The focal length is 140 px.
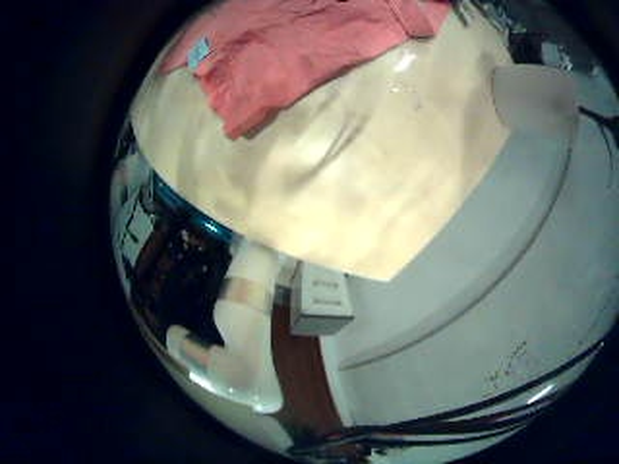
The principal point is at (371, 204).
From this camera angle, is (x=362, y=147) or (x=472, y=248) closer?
(x=362, y=147)

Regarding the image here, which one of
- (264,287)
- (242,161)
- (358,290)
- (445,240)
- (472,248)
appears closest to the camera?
(242,161)

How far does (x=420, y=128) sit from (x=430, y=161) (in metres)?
0.065

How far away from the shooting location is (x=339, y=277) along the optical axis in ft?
3.776

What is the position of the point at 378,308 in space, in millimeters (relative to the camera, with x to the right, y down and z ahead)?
(47, 732, 883)

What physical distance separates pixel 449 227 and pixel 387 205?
0.665m

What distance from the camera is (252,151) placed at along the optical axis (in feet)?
0.524

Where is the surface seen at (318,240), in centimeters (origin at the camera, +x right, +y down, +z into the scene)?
(-10.1, 7.0, 26.3)

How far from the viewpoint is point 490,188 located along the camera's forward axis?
0.659 metres

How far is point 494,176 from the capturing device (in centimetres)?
65.8

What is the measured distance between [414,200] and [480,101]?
0.264 m

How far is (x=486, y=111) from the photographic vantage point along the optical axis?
9.12 inches

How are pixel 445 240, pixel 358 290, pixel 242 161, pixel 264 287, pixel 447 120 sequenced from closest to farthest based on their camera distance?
pixel 242 161
pixel 264 287
pixel 447 120
pixel 445 240
pixel 358 290

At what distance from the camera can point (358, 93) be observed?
0.551ft

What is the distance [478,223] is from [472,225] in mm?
33

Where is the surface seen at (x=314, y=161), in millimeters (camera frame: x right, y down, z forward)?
(-82, -62, 196)

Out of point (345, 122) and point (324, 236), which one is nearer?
point (345, 122)

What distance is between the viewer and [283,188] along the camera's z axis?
199mm

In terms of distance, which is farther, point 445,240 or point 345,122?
point 445,240

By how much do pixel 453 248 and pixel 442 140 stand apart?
66.8cm

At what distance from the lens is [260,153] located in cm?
16.5

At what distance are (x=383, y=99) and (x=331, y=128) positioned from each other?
0.086 m

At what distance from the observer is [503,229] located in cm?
54.1
